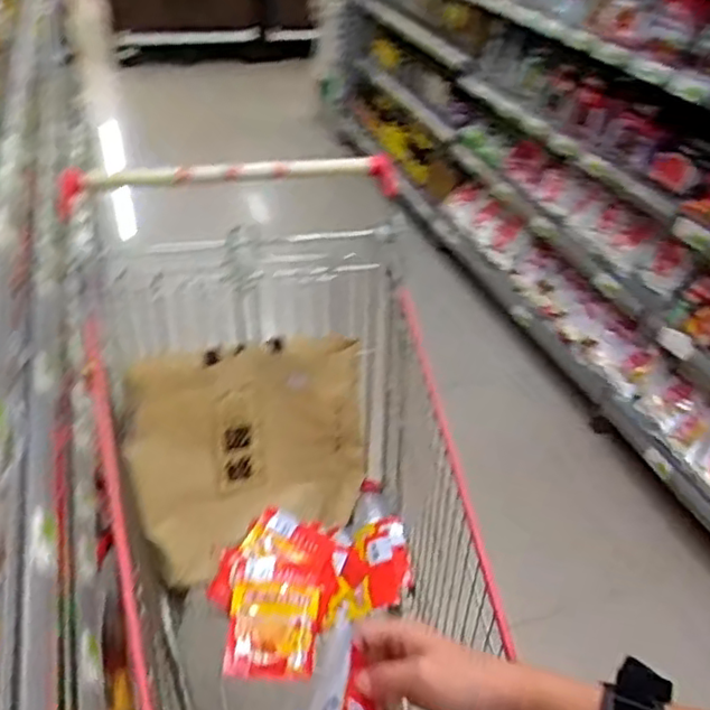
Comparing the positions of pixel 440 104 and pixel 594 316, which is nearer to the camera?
pixel 594 316

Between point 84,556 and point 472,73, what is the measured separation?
2012mm

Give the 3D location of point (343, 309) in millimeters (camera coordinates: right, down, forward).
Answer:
(-19, -73, 1159)

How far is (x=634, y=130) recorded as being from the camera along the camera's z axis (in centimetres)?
181.2

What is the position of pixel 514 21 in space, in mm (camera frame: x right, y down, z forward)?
(460, -961, 2071)

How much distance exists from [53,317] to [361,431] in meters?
0.600

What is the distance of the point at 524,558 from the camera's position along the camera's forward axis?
70.34 inches

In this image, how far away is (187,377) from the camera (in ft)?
3.453

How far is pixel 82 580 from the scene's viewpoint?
1.053m

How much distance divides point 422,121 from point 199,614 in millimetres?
2143

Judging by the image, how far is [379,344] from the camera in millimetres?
1148

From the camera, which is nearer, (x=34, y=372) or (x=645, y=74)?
(x=34, y=372)

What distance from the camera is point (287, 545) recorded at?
1121 millimetres

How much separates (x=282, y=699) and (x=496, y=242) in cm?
176.6

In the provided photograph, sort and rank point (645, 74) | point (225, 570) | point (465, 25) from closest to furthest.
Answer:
point (225, 570), point (645, 74), point (465, 25)

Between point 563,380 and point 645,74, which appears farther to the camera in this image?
point 563,380

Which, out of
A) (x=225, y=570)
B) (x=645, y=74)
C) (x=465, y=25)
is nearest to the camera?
(x=225, y=570)

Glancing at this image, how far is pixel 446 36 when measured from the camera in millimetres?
2388

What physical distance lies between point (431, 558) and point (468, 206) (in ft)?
5.865

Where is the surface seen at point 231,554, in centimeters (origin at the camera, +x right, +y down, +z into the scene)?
(-19.0, 30.8, 110.5)

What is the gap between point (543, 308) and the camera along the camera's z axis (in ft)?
7.165

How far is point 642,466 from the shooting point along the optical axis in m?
1.871

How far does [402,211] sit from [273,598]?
6.374 ft
